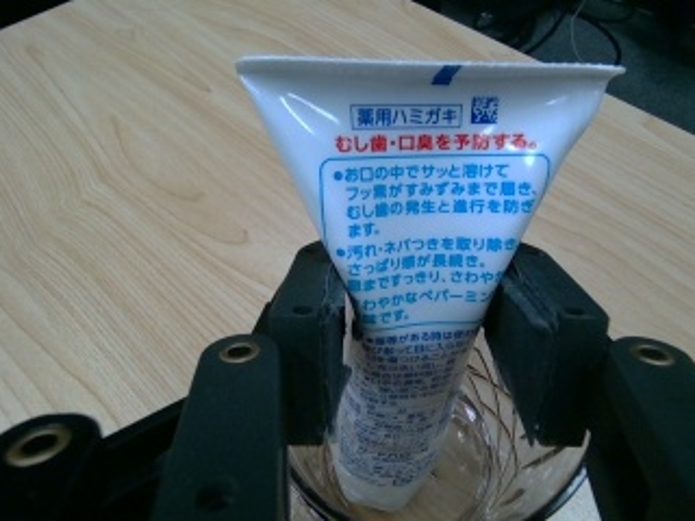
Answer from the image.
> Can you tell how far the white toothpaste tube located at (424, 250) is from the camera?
8.7 cm
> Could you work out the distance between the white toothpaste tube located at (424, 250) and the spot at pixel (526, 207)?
2.0 cm
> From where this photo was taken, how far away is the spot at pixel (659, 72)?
127.8 cm
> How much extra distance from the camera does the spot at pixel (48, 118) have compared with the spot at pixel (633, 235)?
7.1 cm
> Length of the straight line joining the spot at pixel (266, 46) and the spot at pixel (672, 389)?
34.5 cm
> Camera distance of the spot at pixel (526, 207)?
8.4 cm
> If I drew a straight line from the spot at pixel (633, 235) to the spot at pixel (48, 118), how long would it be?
35.5 cm
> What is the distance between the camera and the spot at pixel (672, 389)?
6.1 cm
